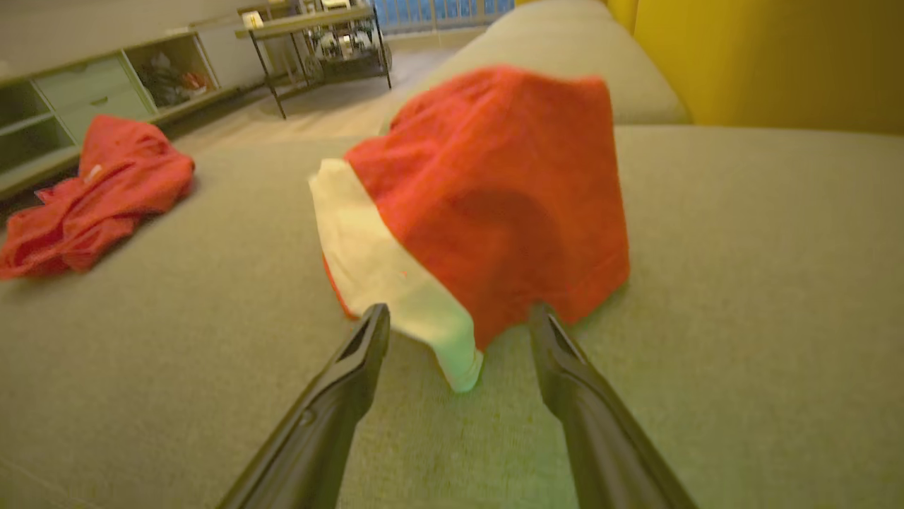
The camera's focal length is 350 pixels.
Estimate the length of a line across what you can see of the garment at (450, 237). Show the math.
Physical size ~ 14.8 cm
Endpoints: (343, 306), (613, 135)
Size in pixels = sqrt((613 - 343)**2 + (306 - 135)**2) = 320 px
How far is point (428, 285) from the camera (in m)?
0.14
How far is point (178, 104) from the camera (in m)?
2.02
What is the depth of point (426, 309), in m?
0.14
